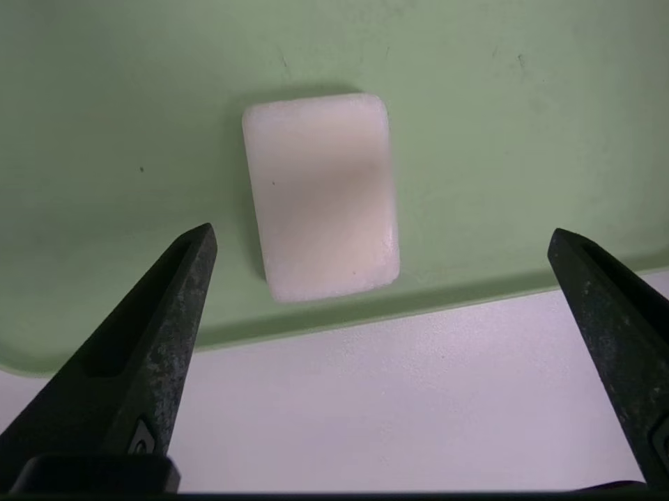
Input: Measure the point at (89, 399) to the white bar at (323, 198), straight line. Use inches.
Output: ~5.1 inches.
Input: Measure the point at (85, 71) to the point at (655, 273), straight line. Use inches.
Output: ~12.0 inches.
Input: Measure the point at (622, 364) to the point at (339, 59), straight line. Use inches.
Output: ~6.6 inches.
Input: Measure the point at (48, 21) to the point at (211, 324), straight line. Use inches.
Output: ~5.8 inches.
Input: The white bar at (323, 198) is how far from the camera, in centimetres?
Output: ~18.6 centimetres.
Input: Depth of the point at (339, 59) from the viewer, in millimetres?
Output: ~202 millimetres.
